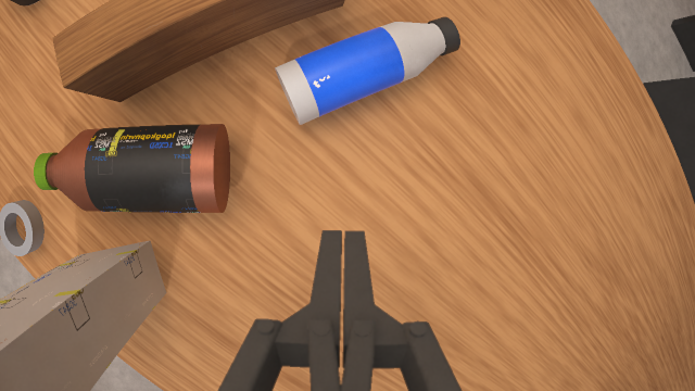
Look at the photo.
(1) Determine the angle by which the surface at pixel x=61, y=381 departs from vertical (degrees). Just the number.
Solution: 0
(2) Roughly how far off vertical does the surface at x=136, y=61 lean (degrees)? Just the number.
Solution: 0
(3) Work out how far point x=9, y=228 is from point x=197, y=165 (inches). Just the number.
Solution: 9.3
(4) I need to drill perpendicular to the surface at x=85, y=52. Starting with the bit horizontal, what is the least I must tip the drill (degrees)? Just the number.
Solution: 90
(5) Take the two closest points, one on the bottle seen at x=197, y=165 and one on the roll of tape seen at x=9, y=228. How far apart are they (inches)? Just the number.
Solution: 1.8
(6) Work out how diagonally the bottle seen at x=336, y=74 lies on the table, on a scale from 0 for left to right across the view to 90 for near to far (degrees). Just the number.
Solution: 24
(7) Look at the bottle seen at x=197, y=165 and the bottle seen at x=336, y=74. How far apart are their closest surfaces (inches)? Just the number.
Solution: 1.9
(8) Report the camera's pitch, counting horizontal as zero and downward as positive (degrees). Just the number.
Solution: 79
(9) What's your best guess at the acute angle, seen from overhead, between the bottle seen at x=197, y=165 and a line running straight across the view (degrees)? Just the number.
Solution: 1
